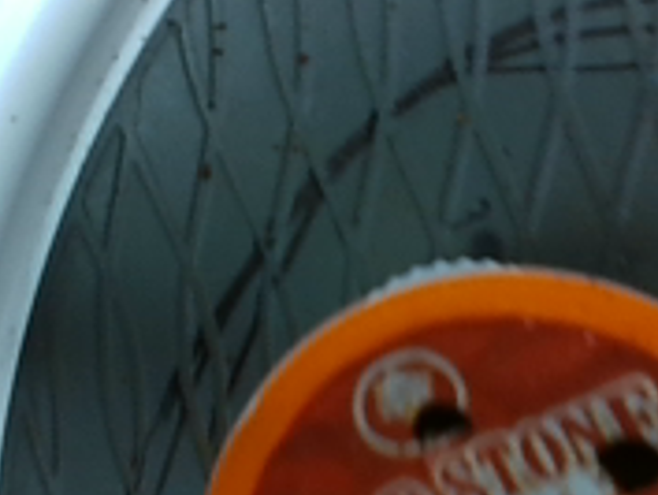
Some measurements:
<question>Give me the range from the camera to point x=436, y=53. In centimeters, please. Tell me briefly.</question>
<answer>Roughly 12.9 cm.</answer>
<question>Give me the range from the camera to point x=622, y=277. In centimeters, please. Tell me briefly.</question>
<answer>Roughly 13.2 cm.</answer>
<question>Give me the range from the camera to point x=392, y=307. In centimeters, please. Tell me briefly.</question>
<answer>Roughly 8.9 cm.</answer>
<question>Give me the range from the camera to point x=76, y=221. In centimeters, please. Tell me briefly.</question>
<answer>Roughly 13.5 cm.</answer>
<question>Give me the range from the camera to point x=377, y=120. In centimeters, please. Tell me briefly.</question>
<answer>Roughly 13.0 cm.</answer>
